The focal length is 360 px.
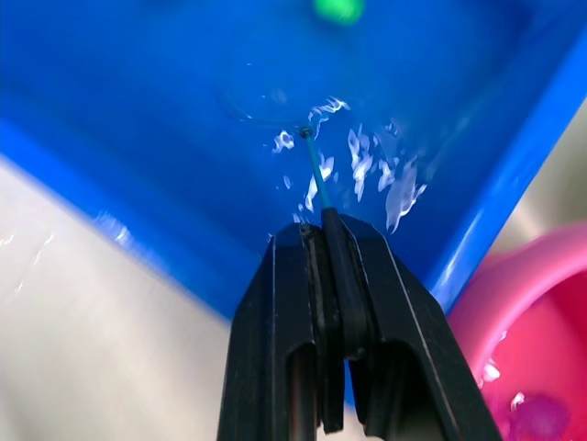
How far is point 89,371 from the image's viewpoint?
175 millimetres

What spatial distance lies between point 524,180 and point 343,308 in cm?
7.9

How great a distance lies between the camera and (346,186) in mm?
154

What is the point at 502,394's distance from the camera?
160 millimetres

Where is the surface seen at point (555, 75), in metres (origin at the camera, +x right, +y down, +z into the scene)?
(0.082, -0.044, 0.111)

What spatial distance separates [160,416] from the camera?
17.0 centimetres

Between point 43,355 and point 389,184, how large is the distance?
188 millimetres

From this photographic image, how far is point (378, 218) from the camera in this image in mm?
151

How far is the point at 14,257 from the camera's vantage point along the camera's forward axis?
0.184m

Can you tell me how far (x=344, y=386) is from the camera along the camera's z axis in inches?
2.61

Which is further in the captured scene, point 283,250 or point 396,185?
point 396,185

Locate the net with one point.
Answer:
(314, 170)

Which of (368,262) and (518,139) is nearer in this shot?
(368,262)

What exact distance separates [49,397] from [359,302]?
0.622 ft

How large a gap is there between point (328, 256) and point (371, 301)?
0.047 ft

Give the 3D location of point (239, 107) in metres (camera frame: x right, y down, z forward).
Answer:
(-0.025, -0.051, 0.165)

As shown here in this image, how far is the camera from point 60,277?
0.595ft

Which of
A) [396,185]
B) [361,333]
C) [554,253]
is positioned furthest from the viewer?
[396,185]
